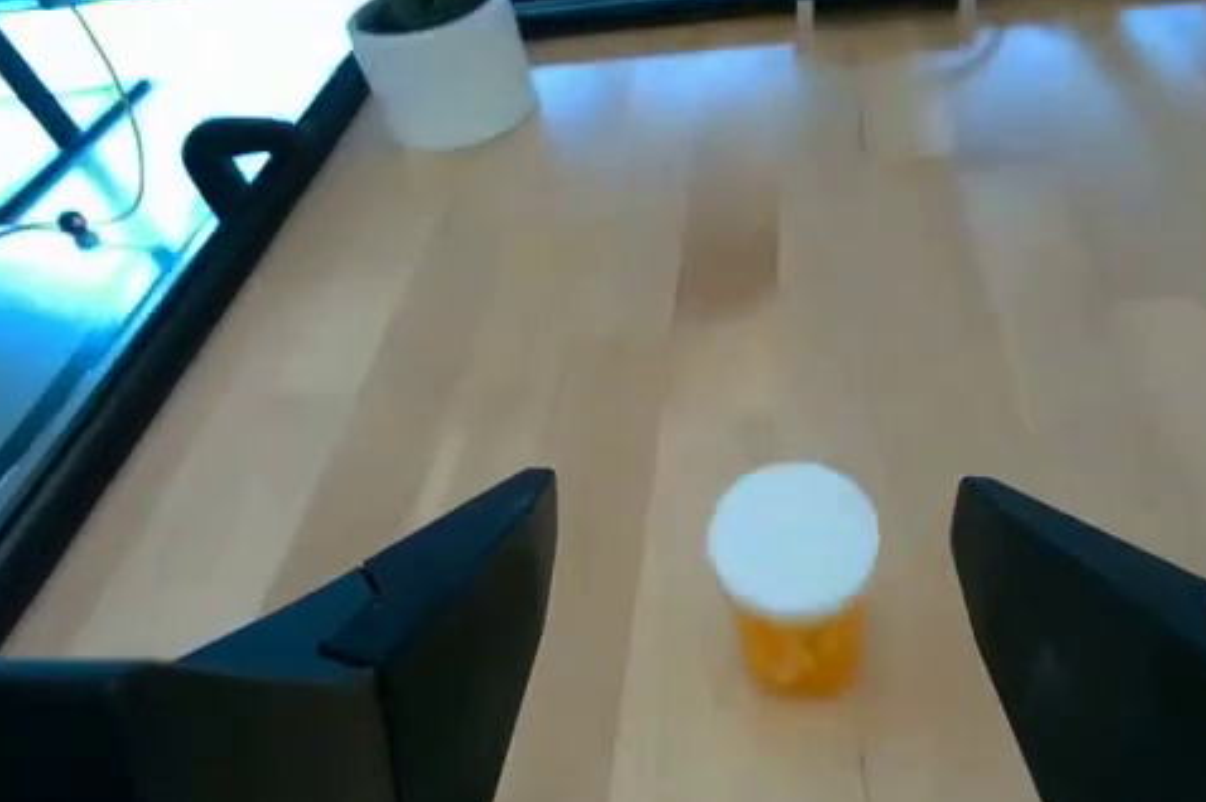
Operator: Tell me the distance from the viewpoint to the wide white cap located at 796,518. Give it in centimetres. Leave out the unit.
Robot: 22.1
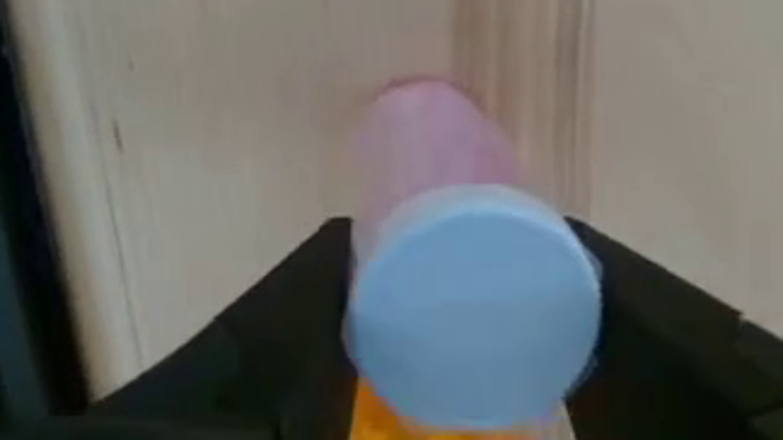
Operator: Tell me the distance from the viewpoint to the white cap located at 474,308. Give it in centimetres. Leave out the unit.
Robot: 8.0
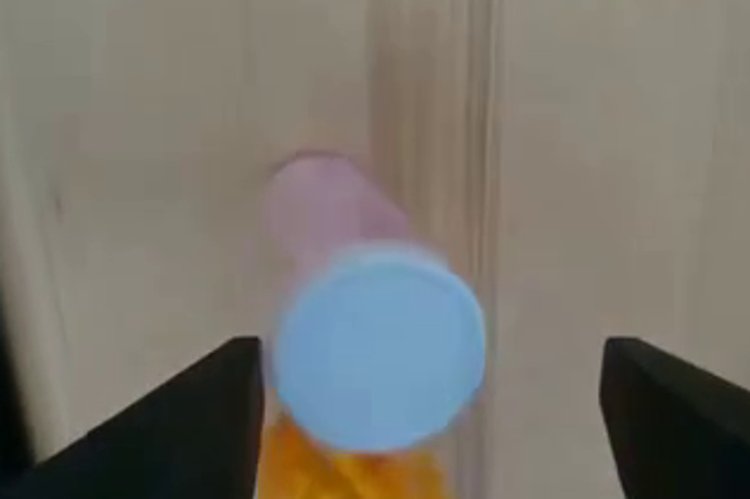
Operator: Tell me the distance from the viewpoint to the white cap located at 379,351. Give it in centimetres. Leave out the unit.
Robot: 9.2
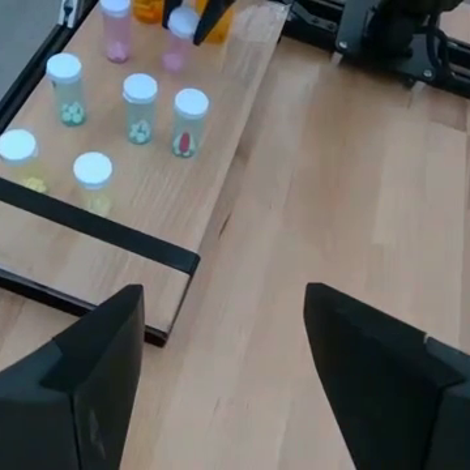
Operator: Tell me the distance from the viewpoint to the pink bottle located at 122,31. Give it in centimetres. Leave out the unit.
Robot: 39.3
